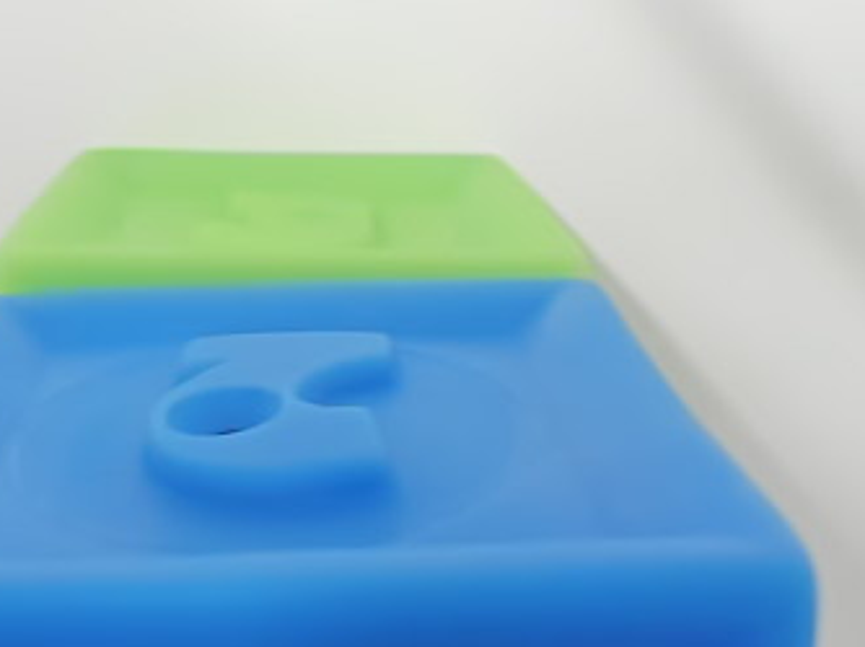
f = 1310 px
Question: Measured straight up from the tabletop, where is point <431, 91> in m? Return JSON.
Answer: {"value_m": 0.000}

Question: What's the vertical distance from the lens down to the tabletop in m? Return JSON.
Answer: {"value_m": 0.165}

